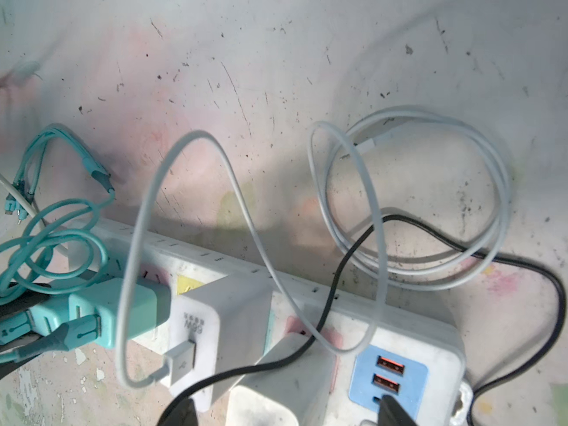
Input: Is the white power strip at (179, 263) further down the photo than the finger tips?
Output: No.
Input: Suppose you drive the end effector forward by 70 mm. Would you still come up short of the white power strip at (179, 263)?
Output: yes
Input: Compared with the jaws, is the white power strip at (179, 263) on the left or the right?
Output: Confirmed: left.
